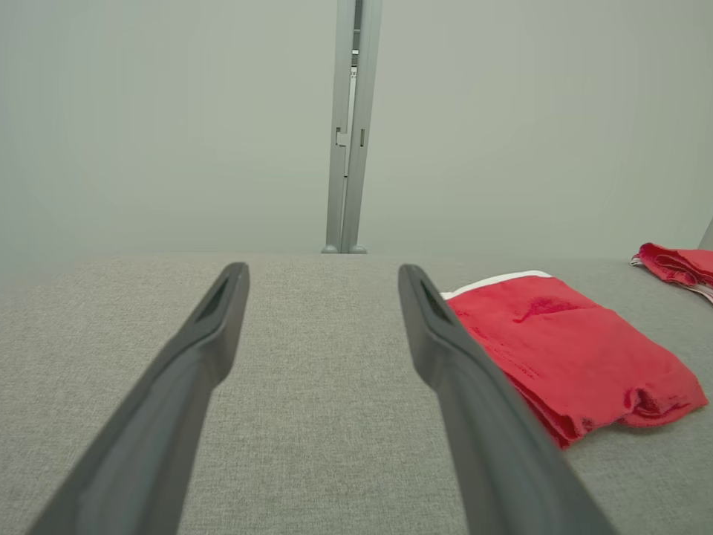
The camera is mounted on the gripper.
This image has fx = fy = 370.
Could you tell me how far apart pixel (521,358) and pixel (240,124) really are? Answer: approx. 642 mm
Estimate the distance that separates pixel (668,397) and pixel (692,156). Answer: approx. 913 mm
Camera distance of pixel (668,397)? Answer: approx. 278 mm
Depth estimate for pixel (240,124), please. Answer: approx. 689 mm
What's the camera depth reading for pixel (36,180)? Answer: approx. 656 mm
